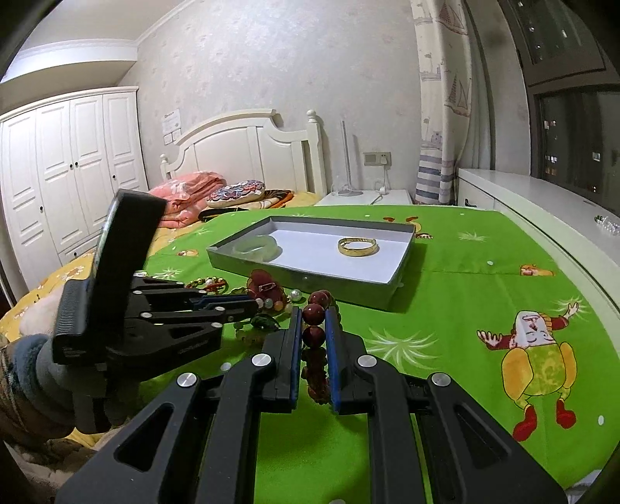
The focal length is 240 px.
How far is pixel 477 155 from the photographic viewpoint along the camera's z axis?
77.5cm

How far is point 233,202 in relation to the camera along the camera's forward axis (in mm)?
1271

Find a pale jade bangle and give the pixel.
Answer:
[258, 246]

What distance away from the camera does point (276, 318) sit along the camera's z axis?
24.6 cm

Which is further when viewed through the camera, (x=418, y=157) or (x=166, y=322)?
(x=418, y=157)

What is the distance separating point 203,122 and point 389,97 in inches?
55.01

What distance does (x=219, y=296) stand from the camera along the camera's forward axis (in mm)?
210

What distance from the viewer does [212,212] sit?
1.323 metres

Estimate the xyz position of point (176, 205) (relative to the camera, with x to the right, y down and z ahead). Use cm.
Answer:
(-88.5, -33.0, 135.7)

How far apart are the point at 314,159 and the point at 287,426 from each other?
5.050 ft

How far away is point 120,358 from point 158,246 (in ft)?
4.116

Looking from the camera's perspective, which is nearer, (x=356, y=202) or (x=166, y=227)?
(x=356, y=202)

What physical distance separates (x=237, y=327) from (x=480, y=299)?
0.263m

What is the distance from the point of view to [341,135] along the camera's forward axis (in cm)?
138.9

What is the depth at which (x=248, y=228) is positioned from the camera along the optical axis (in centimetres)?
44.8

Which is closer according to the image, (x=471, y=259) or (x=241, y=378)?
(x=241, y=378)

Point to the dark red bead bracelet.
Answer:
(314, 322)

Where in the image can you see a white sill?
[543, 198]

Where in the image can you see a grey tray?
(298, 270)

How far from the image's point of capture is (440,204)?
925mm

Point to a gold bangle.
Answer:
[359,246]

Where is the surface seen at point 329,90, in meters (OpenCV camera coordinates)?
(0.113, -1.063, 1.268)
